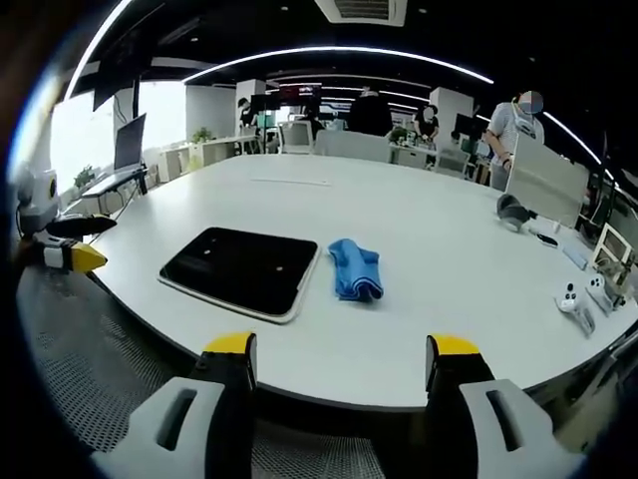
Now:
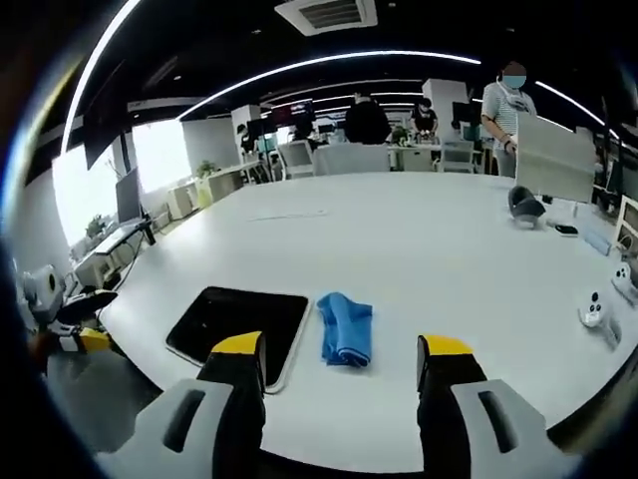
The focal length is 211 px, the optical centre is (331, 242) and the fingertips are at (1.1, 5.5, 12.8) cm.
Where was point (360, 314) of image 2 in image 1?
[368, 260]
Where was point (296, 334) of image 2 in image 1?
[307, 271]
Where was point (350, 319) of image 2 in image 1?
[363, 260]
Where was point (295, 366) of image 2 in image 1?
[306, 299]
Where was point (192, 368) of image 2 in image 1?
[190, 300]
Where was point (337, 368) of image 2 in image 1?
[348, 304]
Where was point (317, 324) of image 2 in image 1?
[327, 266]
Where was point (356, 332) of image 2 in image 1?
[369, 271]
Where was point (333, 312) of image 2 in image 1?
[345, 254]
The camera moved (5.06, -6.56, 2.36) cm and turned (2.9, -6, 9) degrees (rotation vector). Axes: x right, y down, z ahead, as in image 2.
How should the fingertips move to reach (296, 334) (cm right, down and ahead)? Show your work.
In image 1: (307, 271)
Lens distortion: too large to triangulate
Depth by eye: about 25.5 cm
Right of the camera: about -4.6 cm
Down from the camera: about 12.2 cm
From the fingertips = (right, down, depth) - fingertips = (-4.6, 12.2, 25.5) - (1.1, 5.5, 12.8) = (-5.7, 6.7, 12.7) cm
Between the fingers? no
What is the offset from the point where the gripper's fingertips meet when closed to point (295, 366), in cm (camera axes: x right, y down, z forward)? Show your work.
In image 1: (306, 299)
Lens distortion: too large to triangulate
Depth by eye: about 21.6 cm
Right of the camera: about -4.2 cm
Down from the camera: about 14.8 cm
From the fingertips = (right, down, depth) - fingertips = (-4.2, 14.8, 21.6) - (1.1, 5.5, 12.8) = (-5.3, 9.3, 8.8) cm
Between the fingers? no
